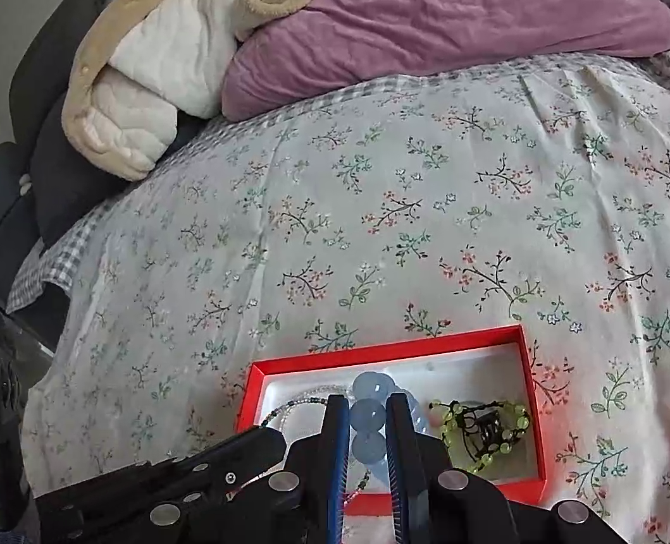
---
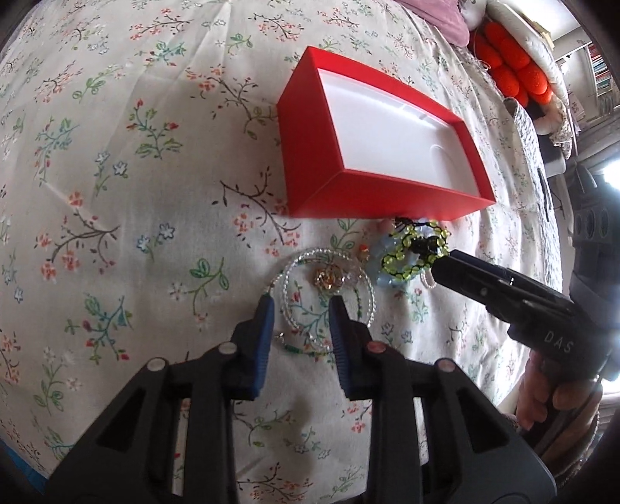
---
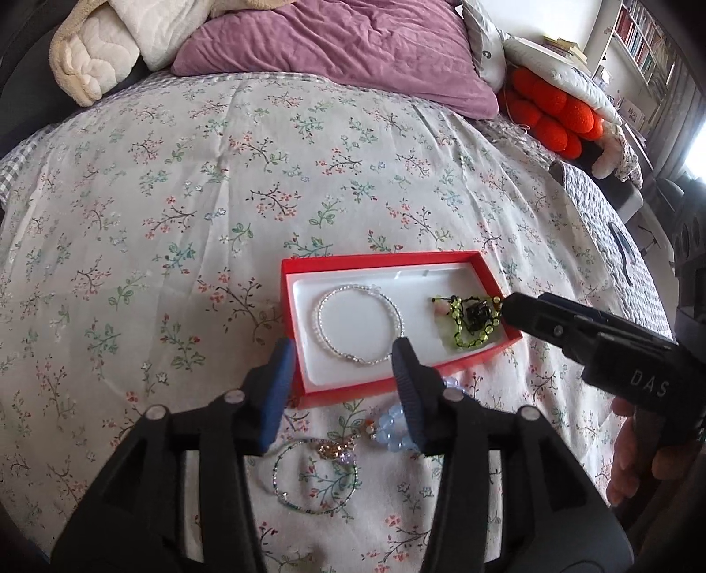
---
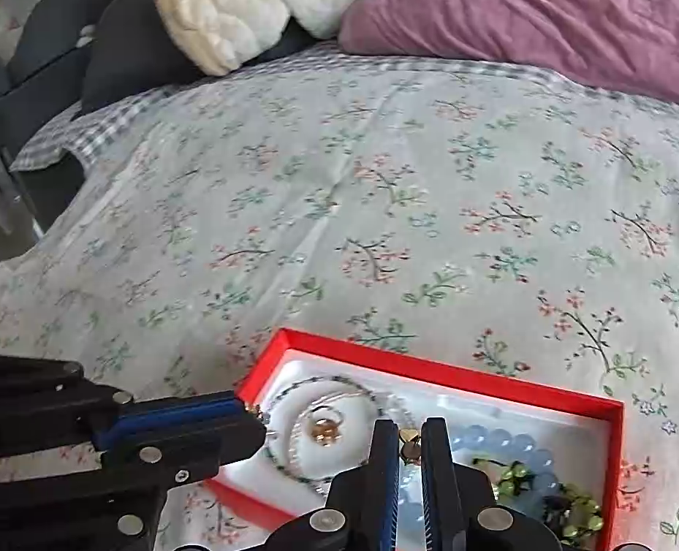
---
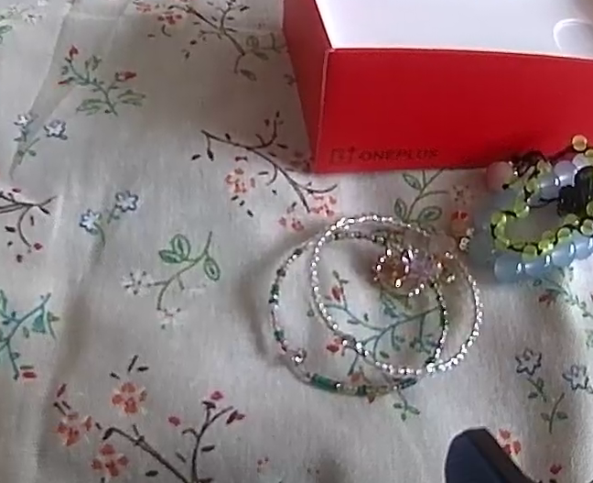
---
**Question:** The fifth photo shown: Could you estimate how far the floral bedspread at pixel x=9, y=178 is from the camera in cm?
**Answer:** 20.3 cm.

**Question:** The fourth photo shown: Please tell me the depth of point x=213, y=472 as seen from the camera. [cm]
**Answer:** 13.7 cm.

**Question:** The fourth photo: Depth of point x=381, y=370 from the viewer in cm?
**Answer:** 22.5 cm.

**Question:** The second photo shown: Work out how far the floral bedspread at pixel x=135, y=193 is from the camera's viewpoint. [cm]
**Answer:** 10.6 cm.

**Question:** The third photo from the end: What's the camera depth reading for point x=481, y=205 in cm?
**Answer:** 35.4 cm.

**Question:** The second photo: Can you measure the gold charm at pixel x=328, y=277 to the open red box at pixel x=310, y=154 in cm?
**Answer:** 7.6 cm.

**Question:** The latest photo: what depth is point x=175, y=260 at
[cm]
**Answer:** 19.2 cm.

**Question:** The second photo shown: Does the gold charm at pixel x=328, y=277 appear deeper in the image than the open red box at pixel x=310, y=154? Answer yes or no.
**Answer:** Yes.

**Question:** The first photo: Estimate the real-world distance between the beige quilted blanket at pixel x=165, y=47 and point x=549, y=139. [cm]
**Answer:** 68.5 cm.

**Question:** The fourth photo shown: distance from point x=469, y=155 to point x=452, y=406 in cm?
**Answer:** 25.2 cm.

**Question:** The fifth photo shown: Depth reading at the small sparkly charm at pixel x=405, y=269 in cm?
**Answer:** 19.9 cm.

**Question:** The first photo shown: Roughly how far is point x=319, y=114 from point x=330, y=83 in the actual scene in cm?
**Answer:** 11.6 cm.

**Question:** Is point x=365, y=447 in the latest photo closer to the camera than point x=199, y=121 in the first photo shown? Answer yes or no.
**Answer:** Yes.

